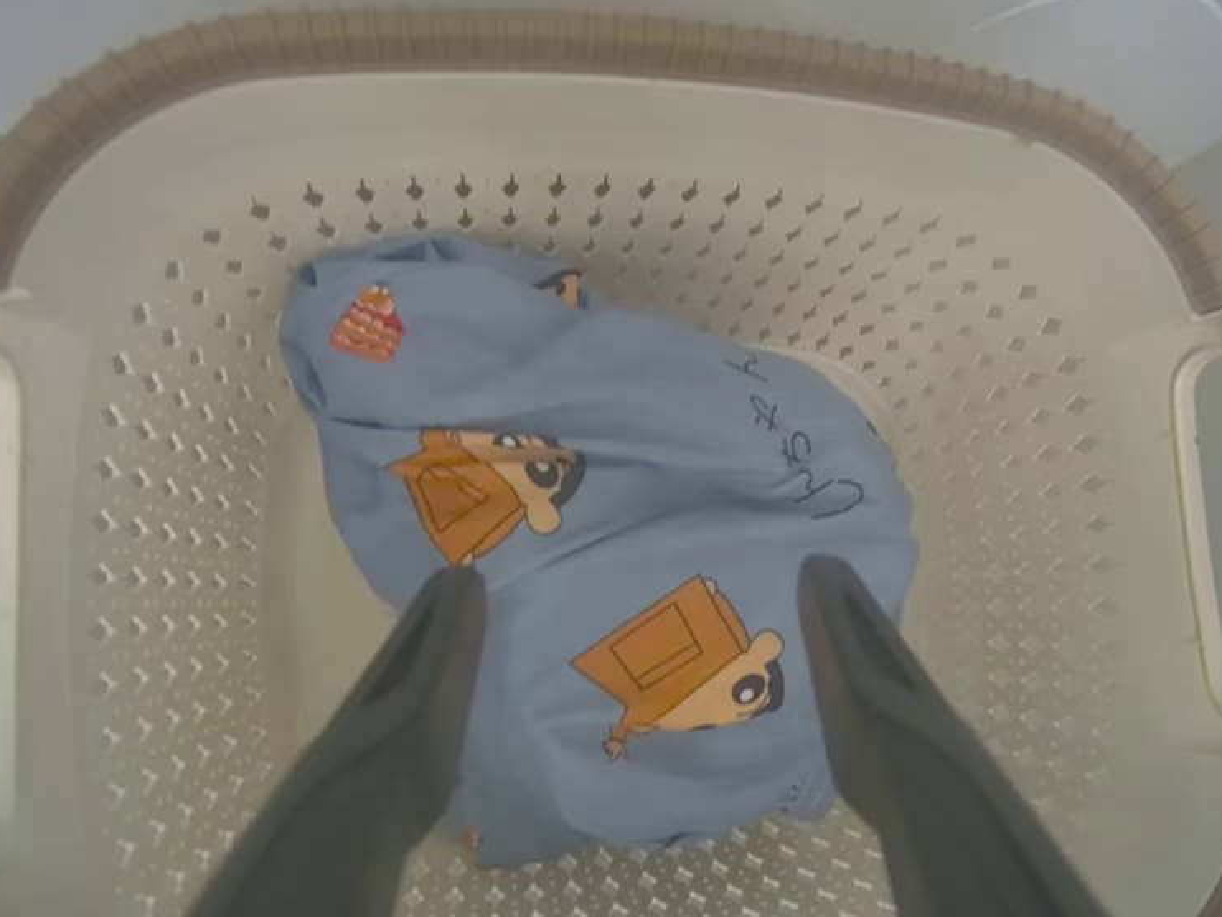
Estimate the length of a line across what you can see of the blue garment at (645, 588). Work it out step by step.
True size: about 15.6 cm
Edges: (543, 257), (722, 834)
Apparent size = sqrt((722 - 543)^2 + (834 - 257)^2) = 604 px
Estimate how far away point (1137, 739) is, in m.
0.213
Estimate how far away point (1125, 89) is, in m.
0.263
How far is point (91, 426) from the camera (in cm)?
16.4
